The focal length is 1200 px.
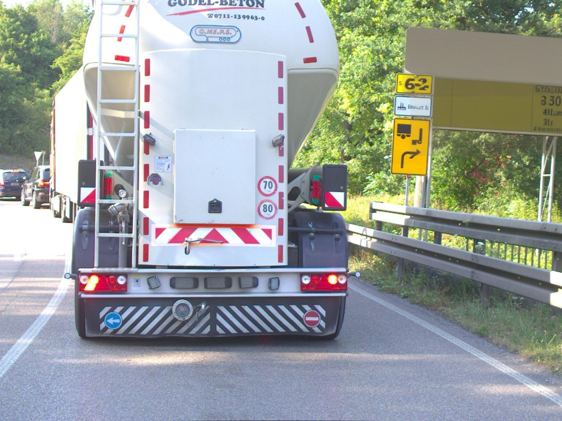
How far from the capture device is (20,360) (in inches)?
388

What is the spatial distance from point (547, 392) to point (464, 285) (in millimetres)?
6172

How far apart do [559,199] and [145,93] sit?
62.6 feet

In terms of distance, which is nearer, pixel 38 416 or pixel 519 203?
pixel 38 416

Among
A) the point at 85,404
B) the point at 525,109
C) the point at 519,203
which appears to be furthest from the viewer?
the point at 519,203

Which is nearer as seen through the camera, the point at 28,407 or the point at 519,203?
the point at 28,407

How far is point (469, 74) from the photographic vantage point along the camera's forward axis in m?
21.4

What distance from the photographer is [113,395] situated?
8511mm

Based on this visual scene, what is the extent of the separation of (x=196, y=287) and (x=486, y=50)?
39.7 feet

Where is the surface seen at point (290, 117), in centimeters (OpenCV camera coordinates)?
(9, -85, 1098)

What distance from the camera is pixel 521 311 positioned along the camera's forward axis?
1297cm

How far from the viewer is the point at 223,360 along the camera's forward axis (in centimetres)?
1022

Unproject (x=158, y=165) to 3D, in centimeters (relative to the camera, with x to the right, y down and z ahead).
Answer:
(-111, -41, 1088)

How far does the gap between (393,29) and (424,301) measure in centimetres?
1572

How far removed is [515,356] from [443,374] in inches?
49.6

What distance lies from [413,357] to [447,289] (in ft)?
14.7

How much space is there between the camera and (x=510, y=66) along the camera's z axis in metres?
21.5

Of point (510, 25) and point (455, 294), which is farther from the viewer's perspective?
point (510, 25)

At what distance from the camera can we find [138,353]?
1046cm

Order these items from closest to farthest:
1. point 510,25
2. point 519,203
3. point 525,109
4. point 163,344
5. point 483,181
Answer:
point 163,344, point 525,109, point 510,25, point 519,203, point 483,181

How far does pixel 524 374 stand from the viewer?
973 cm

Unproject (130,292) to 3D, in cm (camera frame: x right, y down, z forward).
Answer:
(-133, 72, 1064)

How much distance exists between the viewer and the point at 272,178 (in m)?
10.9
